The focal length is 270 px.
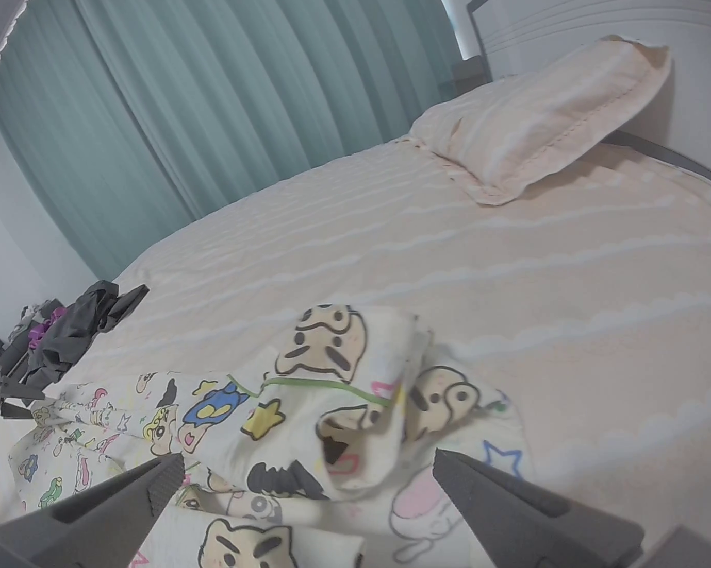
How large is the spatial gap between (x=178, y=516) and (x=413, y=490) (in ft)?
0.374

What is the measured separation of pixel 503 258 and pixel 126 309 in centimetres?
69.4

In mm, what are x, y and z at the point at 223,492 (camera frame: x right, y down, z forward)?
(-74, 122, 114)

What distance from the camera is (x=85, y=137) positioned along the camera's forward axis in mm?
1198

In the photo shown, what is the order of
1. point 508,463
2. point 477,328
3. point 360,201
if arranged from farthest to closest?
point 360,201 → point 477,328 → point 508,463

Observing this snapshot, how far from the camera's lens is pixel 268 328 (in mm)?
244

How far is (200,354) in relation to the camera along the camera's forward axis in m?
0.244

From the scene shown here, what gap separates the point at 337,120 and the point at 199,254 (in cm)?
108.4

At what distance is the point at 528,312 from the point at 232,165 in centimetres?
165.6

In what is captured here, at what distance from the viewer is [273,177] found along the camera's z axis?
1.464 m

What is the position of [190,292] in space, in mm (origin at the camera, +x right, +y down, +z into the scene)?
(-286, 8, 411)

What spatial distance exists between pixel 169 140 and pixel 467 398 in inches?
75.27

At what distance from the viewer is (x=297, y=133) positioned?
4.377 ft

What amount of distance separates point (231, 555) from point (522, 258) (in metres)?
0.281

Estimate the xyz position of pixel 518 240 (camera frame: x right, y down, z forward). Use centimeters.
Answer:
(15.7, -4.5, 24.6)

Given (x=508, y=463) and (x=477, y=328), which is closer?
(x=508, y=463)

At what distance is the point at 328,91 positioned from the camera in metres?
1.220

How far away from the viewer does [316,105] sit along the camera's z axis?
4.129 ft

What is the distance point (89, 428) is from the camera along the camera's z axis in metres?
0.188

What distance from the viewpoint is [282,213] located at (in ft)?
2.040

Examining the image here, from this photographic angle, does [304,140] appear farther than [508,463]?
Yes

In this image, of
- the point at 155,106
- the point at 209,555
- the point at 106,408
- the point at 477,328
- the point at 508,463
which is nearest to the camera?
the point at 209,555

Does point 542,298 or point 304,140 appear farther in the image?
point 304,140
